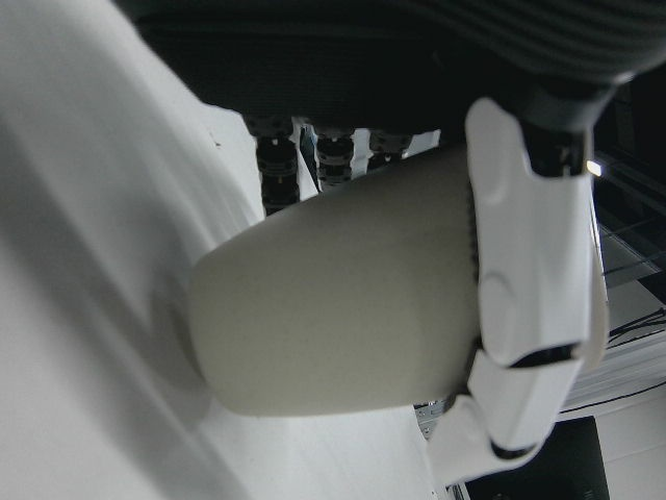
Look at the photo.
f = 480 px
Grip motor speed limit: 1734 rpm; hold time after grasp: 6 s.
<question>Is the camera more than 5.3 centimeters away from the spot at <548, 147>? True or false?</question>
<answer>true</answer>
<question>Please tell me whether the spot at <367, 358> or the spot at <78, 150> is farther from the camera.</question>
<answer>the spot at <78, 150></answer>
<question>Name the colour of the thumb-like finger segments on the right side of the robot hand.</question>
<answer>White</answer>
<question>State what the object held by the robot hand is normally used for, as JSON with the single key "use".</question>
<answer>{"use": "holding drinks"}</answer>
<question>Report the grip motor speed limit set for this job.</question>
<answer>1734 rpm</answer>
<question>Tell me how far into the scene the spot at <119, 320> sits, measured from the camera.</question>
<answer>about 12.6 centimeters</answer>
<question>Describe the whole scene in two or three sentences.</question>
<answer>A robot hand with a dark palm and jointed fingers is gripping a pale, cream-coloured cup tilted on its side. A plain white surface fills the left of the view. The background on the right is dim, with dark shapes, some cables and a small bright light.</answer>
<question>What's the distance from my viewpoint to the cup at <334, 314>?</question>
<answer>about 10.7 centimeters</answer>
